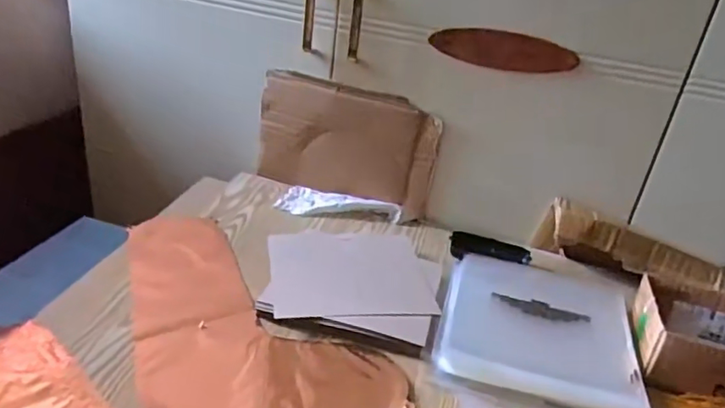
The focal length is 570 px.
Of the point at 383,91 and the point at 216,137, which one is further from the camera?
the point at 216,137

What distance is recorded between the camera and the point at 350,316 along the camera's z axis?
0.66 meters

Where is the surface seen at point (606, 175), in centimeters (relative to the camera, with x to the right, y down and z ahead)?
(35.5, -4.1, 82.5)

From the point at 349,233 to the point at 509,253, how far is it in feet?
0.76

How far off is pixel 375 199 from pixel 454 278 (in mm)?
242

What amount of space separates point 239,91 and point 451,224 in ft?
1.75

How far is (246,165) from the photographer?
3.937ft

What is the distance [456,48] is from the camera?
0.81 metres

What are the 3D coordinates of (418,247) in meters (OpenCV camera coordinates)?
(0.079, 0.062, 0.801)

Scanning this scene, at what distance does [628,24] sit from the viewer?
749 millimetres

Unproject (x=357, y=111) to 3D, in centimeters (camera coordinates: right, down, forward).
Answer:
(-0.7, -13.9, 85.3)

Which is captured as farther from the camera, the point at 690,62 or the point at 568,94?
the point at 568,94

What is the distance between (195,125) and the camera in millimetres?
1169

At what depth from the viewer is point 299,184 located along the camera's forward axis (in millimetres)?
965

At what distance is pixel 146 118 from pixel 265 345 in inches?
27.36

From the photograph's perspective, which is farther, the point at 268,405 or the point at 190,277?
the point at 190,277

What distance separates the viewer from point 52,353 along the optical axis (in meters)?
0.56

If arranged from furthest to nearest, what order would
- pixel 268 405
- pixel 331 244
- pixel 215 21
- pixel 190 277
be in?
pixel 215 21
pixel 331 244
pixel 190 277
pixel 268 405

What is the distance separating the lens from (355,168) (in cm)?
92.9

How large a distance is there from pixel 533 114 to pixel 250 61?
57.8 centimetres

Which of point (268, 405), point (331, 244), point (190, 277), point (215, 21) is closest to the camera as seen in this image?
point (268, 405)

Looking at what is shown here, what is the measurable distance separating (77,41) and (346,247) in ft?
2.12

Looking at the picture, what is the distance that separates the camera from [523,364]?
0.61 meters
